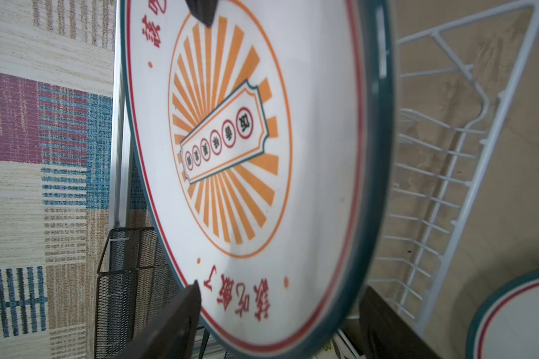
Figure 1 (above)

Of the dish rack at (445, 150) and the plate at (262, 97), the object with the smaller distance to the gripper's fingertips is the plate.
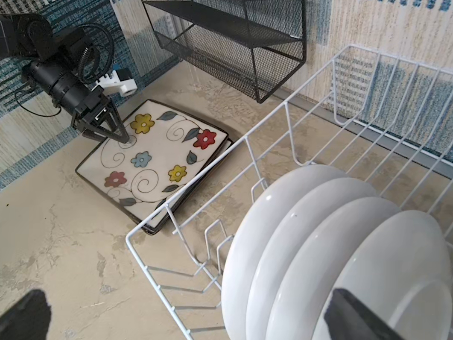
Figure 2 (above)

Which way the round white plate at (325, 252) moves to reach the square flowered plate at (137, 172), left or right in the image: left.
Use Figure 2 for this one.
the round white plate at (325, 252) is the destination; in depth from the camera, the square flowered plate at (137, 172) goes closer
